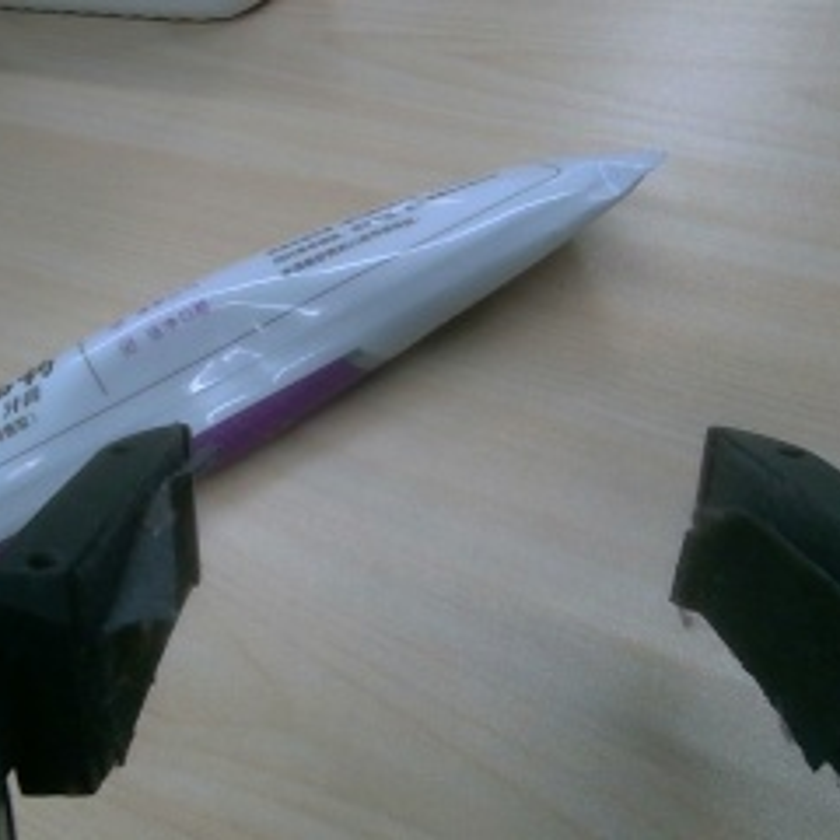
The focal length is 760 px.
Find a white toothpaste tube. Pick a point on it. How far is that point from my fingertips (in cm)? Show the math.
Where the fingertips would meet: pixel (432, 478), depth ≈ 11.2 cm
White toothpaste tube: pixel (232, 355), depth ≈ 15.3 cm
Forward = object depth - fingertip depth = 15.3 - 11.2 = 4.1 cm
Right of the fingertips ≈ -3.7 cm
Down from the fingertips ≈ -2.2 cm
Distance = sqrt(forward^2 + right^2 + down^2) = sqrt(4.1^2 + (-3.7)^2 + (-2.2)^2) = 5.9 cm
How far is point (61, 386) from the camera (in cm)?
14.8
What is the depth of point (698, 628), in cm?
13.0
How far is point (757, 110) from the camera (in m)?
0.195
